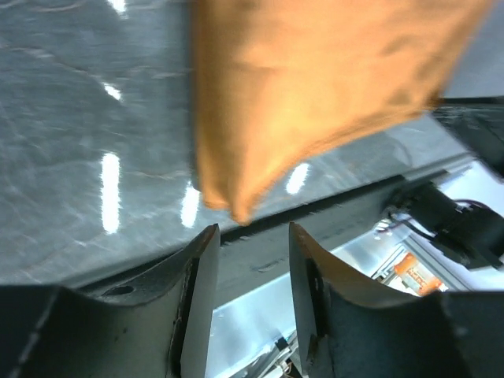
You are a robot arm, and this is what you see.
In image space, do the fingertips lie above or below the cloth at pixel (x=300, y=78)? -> Below
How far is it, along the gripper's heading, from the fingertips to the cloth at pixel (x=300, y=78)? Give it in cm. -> 7.1 centimeters
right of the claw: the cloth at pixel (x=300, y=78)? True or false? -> True
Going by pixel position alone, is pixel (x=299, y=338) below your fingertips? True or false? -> True
